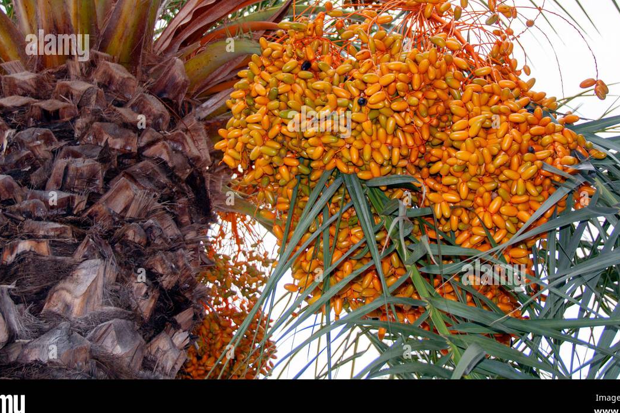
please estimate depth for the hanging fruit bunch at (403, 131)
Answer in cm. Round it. 122 centimetres
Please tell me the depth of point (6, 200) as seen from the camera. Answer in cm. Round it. 142 centimetres
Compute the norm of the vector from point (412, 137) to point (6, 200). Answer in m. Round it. 0.59 metres
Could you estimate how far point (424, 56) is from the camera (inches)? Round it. 47 inches
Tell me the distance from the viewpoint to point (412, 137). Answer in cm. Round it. 123 centimetres
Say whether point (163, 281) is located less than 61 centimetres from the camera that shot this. No
